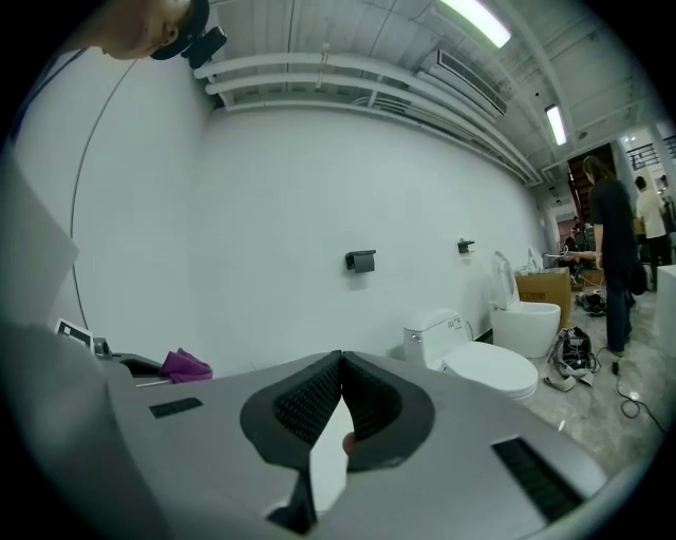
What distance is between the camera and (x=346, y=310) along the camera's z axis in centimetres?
104.0

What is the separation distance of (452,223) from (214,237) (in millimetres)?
1999

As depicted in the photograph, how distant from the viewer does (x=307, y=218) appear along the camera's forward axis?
1020 millimetres

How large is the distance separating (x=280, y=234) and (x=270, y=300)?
1.370ft

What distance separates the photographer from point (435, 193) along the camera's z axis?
52.49 inches

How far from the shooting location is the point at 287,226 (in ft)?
3.231

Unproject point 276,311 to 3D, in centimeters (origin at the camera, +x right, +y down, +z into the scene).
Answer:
(-40.2, 24.8, 93.4)

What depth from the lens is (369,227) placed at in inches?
44.17

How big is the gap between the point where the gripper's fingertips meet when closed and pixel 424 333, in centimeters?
87.1

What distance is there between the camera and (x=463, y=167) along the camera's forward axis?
1.539 metres

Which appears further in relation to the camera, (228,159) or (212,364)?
(228,159)

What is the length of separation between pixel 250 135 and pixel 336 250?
1188 mm

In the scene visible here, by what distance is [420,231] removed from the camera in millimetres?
1241

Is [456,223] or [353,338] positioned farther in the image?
[456,223]

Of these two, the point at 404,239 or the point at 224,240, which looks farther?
the point at 404,239

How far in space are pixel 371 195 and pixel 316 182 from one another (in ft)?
1.392

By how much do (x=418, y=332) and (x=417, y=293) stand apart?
17.99 inches

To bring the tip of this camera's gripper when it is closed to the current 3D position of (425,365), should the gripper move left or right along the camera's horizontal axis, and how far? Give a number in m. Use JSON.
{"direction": "right", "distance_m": 0.465}

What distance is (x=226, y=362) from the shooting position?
0.825m

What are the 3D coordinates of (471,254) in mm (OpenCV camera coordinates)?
(1375, -180, 1404)

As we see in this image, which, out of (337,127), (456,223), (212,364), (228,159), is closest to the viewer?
(212,364)

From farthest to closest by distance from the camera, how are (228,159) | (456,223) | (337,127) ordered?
1. (456,223)
2. (337,127)
3. (228,159)

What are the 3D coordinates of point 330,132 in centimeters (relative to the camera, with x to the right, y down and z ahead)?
(-9.5, -120.2, 111.3)

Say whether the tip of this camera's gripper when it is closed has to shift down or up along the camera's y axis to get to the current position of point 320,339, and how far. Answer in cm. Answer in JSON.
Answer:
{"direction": "down", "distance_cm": 38.5}

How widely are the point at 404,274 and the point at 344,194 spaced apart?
0.744 meters

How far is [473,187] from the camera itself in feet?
5.076

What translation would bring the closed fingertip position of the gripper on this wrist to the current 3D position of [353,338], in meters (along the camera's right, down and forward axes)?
(0.090, 0.398, 0.929)
